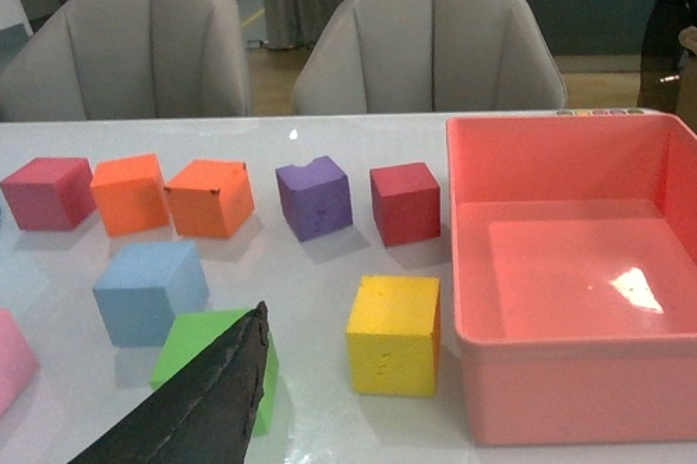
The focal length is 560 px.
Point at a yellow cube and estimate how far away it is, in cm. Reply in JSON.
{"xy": [395, 332], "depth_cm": 37.7}
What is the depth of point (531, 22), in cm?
101.5
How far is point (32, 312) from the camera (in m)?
0.50
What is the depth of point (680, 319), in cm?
46.7
